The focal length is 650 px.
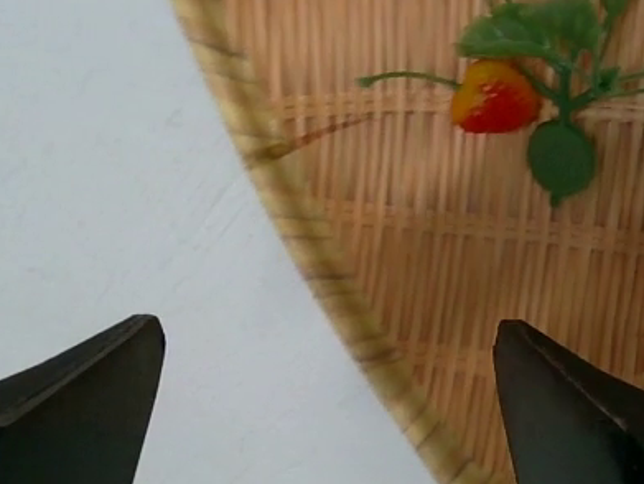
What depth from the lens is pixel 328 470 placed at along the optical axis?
0.298m

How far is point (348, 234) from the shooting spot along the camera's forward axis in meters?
0.215

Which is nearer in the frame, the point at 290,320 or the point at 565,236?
the point at 565,236

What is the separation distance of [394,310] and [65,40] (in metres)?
0.169

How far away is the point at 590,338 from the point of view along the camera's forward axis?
0.194 m

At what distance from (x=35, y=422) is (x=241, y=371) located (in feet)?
0.676

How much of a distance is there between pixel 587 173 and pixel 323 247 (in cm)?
8.5

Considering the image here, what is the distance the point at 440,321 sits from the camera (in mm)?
211

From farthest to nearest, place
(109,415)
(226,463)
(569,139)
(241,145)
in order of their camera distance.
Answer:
(226,463) > (241,145) > (569,139) > (109,415)

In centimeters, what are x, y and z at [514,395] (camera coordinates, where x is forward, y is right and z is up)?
(13.2, 4.0, -3.2)

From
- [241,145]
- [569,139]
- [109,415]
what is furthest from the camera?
[241,145]

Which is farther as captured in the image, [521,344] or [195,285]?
[195,285]

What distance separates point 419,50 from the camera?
201 mm

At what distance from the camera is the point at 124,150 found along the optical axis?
0.892 ft

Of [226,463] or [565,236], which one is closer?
[565,236]

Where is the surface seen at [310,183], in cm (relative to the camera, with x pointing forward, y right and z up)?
(21.4, -0.4, 1.9)

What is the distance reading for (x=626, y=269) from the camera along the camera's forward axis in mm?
191

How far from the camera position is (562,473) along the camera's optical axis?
0.102 meters

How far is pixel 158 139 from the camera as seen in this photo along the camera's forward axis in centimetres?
26.3

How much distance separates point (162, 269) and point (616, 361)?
0.189 meters

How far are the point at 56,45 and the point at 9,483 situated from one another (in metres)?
0.220

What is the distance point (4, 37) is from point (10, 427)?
0.769 ft

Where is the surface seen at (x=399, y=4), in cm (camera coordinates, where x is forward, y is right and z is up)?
(19.8, 2.4, 7.3)
